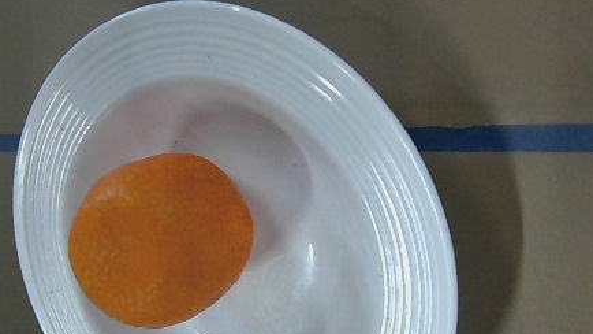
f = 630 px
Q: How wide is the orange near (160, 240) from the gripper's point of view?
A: 7.4 centimetres
